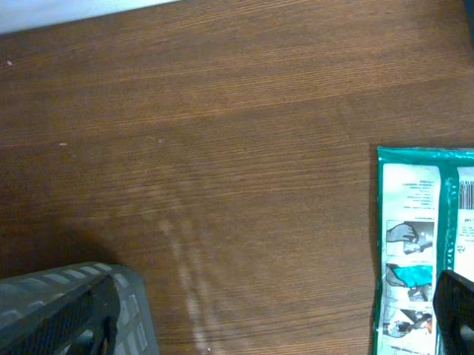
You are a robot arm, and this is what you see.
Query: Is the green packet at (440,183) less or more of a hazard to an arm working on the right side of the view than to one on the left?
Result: more
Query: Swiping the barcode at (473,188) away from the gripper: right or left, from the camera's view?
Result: right
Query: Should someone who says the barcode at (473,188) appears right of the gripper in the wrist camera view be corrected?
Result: no
